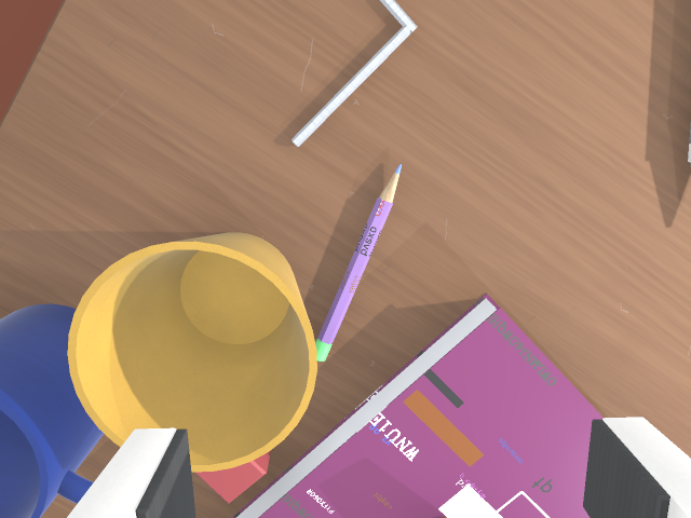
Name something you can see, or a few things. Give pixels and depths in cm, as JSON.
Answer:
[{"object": "mug", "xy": [40, 413], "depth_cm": 21.9}, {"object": "hex key", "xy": [362, 72], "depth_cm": 26.4}, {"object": "pencil", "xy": [356, 268], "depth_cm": 28.3}, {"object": "cup", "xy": [197, 348], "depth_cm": 28.0}]

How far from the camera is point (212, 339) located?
293mm

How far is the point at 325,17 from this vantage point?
0.861 feet

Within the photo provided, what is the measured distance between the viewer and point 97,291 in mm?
195

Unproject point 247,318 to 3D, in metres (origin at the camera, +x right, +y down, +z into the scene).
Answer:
(-0.052, 0.032, 0.292)

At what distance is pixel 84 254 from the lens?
28.6 centimetres

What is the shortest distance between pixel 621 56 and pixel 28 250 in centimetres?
31.8

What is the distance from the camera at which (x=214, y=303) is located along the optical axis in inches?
11.39

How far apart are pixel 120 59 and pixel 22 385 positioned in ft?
0.512

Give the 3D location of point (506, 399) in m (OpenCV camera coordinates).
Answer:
(0.084, 0.073, 0.283)

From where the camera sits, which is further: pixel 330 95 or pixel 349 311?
pixel 349 311

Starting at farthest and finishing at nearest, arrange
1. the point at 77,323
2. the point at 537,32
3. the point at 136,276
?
the point at 537,32 → the point at 136,276 → the point at 77,323

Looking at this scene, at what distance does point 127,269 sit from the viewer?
0.662 ft

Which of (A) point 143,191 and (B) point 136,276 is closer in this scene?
(B) point 136,276

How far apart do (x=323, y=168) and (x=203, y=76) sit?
0.242 ft

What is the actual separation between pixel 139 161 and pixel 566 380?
24.5 centimetres

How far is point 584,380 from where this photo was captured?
0.309 m

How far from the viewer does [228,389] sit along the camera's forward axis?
0.843ft
